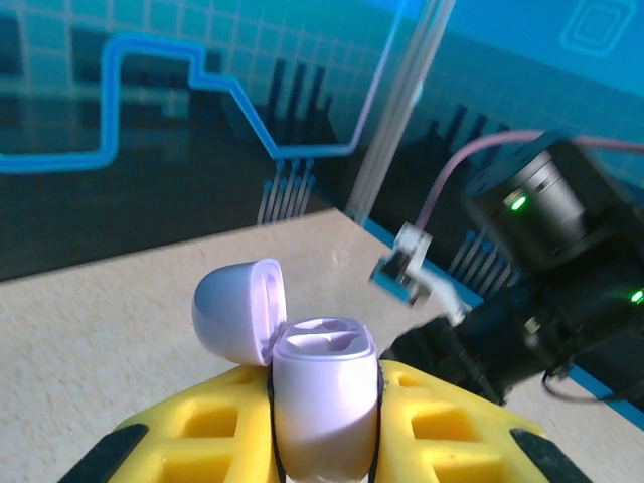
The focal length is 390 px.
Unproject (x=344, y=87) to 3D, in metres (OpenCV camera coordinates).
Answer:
(0.040, -0.272, 0.691)

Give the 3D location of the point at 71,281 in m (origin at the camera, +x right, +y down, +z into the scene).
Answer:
(-0.317, 0.051, 0.493)

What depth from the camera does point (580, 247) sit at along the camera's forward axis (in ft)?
0.720

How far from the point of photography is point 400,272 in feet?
0.938

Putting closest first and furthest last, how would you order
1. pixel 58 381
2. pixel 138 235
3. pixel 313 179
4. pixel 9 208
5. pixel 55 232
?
pixel 58 381 → pixel 9 208 → pixel 55 232 → pixel 138 235 → pixel 313 179

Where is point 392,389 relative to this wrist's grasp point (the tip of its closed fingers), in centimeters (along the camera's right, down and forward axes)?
(1.3, -0.5, -1.6)

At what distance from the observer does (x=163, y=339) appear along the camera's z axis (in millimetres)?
461

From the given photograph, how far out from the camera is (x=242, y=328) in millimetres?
76

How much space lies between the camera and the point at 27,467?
0.318 meters

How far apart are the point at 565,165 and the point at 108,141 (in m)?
0.467

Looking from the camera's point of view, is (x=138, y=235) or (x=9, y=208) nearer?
(x=9, y=208)

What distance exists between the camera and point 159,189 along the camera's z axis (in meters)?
0.546

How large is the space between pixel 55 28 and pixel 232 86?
213mm

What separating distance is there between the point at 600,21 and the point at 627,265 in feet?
1.777

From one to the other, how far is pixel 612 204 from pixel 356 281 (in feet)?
1.599

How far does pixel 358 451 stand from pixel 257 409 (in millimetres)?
21

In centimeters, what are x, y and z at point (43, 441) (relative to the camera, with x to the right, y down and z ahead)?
(-24.2, 17.4, 33.7)

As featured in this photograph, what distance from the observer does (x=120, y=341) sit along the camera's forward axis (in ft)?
1.449

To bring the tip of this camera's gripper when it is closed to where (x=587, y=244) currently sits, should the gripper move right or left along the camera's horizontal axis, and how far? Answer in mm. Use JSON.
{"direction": "right", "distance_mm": 148}

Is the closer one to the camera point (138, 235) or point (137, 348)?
point (137, 348)

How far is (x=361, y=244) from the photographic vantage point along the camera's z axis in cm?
79.9

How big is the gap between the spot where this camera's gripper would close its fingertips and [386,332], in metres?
0.519

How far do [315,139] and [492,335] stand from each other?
21.33 inches

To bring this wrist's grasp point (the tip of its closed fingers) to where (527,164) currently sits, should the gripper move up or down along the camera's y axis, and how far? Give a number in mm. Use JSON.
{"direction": "up", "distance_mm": 77}

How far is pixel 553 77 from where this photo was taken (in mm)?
622

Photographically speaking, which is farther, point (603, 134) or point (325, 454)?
point (603, 134)

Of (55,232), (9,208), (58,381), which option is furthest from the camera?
(55,232)
